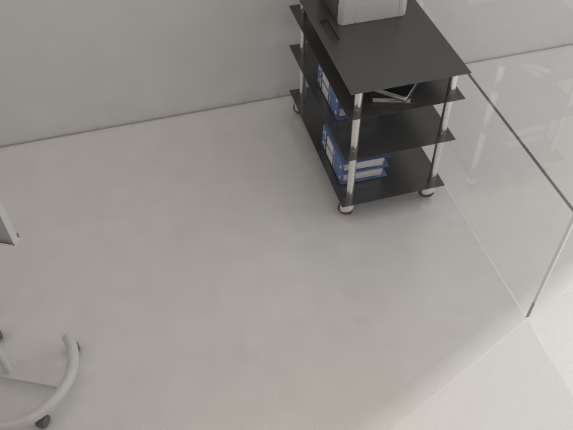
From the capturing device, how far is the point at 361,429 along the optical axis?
108 inches

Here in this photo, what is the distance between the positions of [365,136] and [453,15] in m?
0.71

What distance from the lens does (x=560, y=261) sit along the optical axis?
2704mm

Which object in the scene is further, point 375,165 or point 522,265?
point 375,165

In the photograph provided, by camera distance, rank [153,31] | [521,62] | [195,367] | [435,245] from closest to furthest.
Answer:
1. [521,62]
2. [195,367]
3. [435,245]
4. [153,31]

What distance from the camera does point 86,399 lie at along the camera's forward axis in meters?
2.85

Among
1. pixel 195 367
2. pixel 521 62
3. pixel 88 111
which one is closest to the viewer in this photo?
pixel 521 62

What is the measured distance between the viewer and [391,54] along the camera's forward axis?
3021mm

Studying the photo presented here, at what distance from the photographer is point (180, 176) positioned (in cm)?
371

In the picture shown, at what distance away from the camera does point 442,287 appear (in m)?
3.21

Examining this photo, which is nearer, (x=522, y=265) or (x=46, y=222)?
(x=522, y=265)

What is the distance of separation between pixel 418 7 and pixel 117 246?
1926 millimetres

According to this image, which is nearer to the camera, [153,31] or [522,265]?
[522,265]

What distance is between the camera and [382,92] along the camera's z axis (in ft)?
9.85

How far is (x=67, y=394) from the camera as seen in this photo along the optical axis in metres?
2.87

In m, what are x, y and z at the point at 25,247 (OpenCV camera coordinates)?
(-1.31, 0.16, 3.39)

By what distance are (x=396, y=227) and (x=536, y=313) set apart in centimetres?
82

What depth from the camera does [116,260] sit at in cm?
333

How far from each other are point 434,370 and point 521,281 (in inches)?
22.9

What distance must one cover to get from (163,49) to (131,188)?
79 centimetres

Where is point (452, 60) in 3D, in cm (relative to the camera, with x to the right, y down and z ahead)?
(75, -70, 299)

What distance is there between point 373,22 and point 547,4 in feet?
3.17

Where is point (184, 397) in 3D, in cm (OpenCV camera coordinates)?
(-43, 77, 285)
